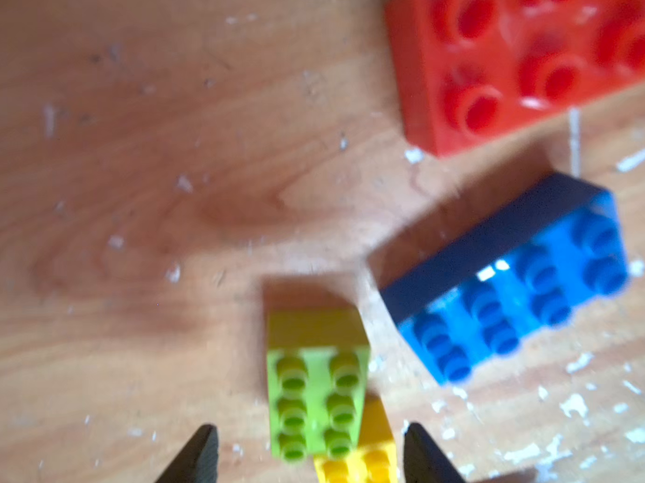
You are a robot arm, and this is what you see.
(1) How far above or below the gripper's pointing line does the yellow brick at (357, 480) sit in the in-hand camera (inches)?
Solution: down: 1.6
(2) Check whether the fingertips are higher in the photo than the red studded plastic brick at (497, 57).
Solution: no
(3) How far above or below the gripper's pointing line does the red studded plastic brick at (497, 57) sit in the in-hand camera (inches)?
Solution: up: 3.7
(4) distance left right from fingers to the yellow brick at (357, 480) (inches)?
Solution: right: 0.7
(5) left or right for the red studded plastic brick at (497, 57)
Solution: right
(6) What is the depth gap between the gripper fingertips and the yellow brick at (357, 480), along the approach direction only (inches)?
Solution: 0.5
